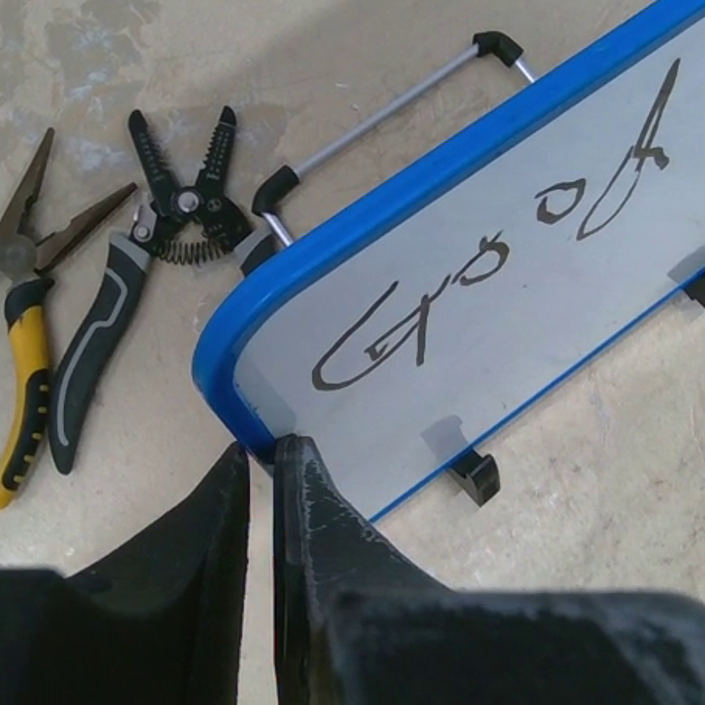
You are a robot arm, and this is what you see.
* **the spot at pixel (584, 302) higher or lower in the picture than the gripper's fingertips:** higher
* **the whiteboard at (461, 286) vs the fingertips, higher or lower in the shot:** higher
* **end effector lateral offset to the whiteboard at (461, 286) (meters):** right by 0.040
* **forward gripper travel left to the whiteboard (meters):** 0.020
